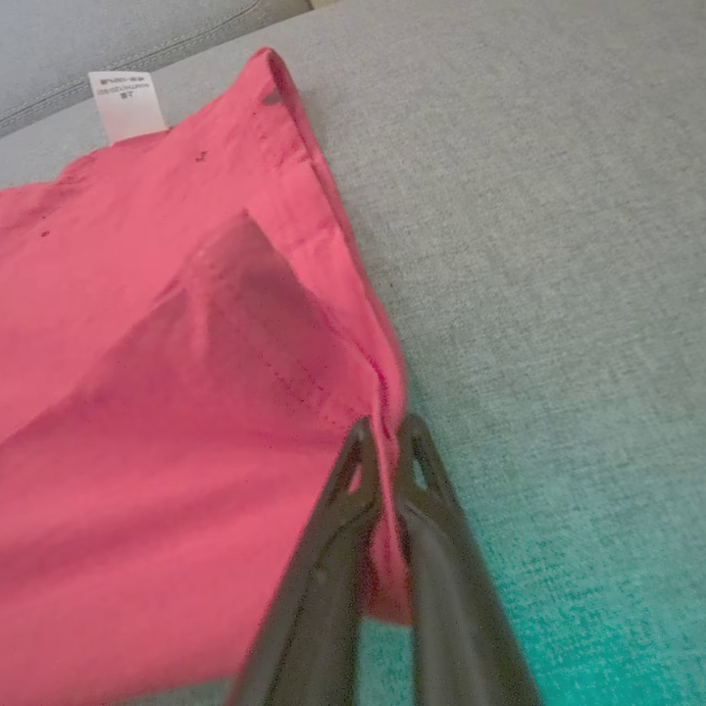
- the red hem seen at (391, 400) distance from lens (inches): 4.4
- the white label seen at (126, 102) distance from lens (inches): 8.4
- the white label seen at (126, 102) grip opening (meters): 0.027
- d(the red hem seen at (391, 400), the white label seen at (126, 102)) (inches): 8.0
